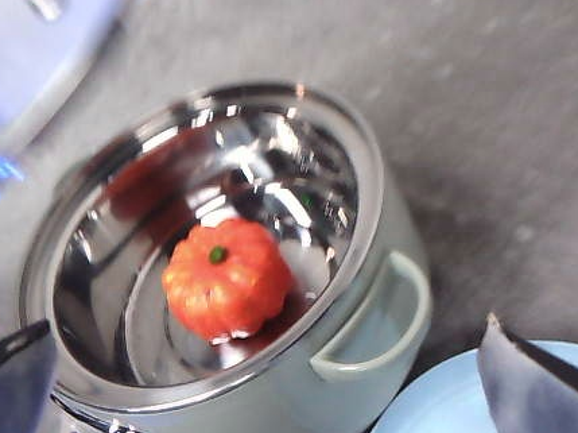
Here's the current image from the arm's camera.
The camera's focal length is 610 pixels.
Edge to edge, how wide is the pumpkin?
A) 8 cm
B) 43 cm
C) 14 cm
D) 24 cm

A)

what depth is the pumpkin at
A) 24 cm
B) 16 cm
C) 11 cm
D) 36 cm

D)

